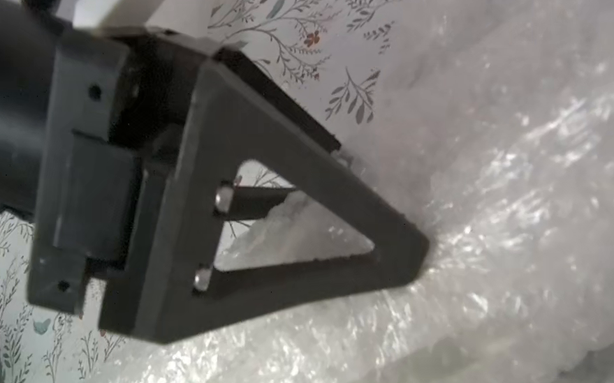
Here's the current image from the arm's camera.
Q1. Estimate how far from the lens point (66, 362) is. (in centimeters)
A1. 34.3 cm

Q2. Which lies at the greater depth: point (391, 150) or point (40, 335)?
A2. point (40, 335)

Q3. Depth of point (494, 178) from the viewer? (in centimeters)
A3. 14.1 cm

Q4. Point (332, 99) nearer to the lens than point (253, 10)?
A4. yes

